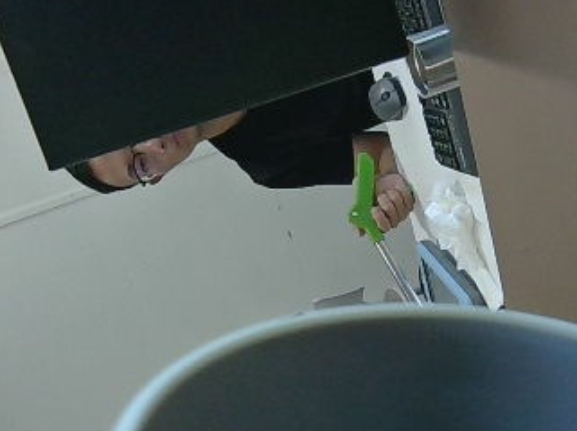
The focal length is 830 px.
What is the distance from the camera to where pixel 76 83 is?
685 millimetres

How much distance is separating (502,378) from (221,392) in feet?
0.165

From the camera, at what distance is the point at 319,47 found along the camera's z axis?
0.710m

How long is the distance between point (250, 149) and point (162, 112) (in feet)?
3.259

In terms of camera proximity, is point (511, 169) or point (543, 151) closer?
point (543, 151)

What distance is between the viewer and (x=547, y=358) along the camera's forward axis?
0.468 ft

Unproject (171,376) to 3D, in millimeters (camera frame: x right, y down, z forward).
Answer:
(-19, 26, 133)

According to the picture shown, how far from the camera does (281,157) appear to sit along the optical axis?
1.686 meters

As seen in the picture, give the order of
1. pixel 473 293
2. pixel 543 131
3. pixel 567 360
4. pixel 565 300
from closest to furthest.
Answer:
1. pixel 567 360
2. pixel 543 131
3. pixel 565 300
4. pixel 473 293

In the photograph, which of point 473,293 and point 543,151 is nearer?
point 543,151

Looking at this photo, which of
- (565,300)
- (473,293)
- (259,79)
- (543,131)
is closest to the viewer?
(543,131)

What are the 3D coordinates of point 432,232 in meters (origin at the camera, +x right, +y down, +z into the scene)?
(0.244, 0.029, 1.398)

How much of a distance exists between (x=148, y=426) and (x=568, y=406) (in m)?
0.072

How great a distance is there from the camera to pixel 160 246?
8.871 feet

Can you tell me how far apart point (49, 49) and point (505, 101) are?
36.1 cm

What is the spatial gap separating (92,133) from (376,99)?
703 millimetres

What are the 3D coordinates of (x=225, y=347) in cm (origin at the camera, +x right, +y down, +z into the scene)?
(-1.1, 2.2, 14.0)

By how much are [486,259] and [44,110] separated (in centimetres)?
68.5

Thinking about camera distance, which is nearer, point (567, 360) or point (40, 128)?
point (567, 360)

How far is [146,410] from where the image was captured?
0.414 feet

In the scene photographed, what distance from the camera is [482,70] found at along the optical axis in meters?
0.660

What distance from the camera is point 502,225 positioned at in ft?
2.418

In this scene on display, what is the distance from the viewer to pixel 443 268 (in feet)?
4.260
